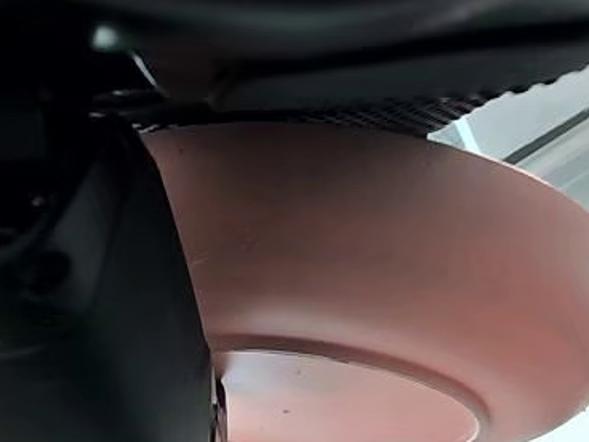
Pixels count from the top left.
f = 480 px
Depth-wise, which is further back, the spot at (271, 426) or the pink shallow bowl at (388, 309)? The spot at (271, 426) is the farther one.
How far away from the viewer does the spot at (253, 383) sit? Maybe 15.4 cm.
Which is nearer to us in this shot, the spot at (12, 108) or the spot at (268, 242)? The spot at (12, 108) is in front.
